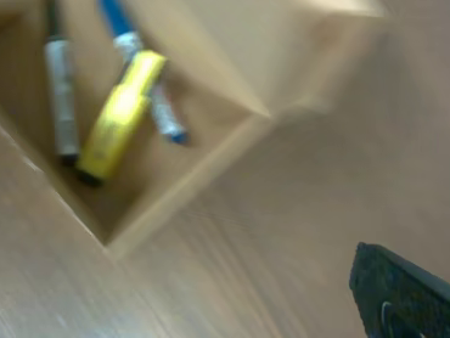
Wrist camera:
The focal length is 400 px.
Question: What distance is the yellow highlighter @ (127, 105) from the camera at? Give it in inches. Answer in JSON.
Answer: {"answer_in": 12.5}

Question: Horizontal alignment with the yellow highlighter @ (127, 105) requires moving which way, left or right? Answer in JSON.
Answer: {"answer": "left"}

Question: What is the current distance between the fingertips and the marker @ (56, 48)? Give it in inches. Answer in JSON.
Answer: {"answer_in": 10.6}

